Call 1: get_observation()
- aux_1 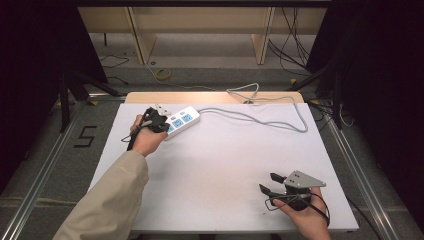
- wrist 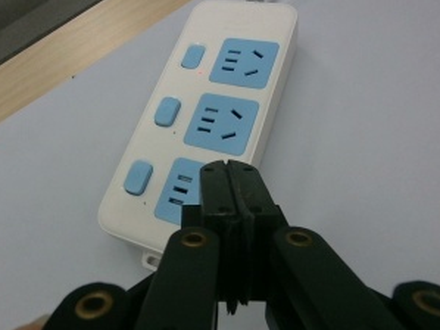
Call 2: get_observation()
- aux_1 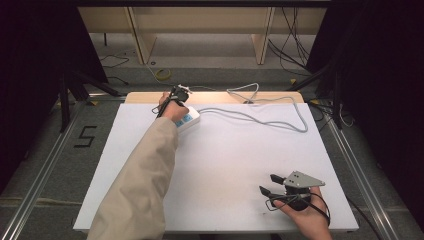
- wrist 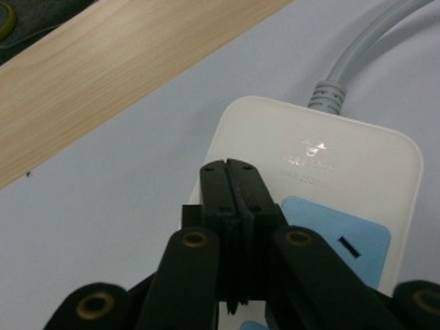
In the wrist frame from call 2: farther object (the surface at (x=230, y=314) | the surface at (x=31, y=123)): The surface at (x=31, y=123)
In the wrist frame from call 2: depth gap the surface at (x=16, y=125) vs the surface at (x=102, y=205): 4.6 cm
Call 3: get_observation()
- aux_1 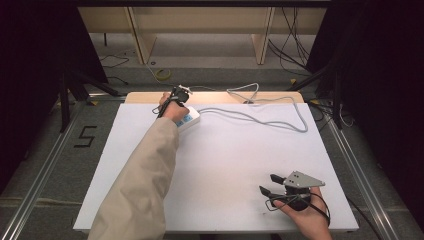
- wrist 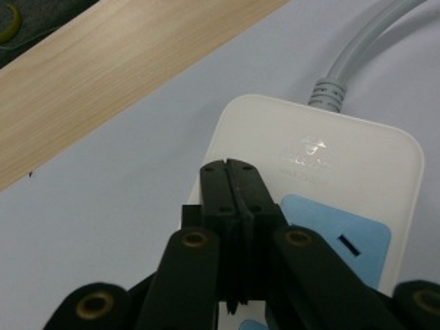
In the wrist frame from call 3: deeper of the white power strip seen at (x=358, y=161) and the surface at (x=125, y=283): The surface at (x=125, y=283)
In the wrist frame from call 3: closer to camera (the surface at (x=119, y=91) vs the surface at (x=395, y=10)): The surface at (x=395, y=10)
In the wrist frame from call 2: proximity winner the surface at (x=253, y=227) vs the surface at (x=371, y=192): The surface at (x=253, y=227)
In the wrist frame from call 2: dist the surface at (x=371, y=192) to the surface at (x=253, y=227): 5.3 cm
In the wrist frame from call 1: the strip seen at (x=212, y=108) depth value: 17.9 cm
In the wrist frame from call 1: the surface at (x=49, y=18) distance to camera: 139.5 cm
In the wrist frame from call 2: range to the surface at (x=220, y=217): 7.7 cm
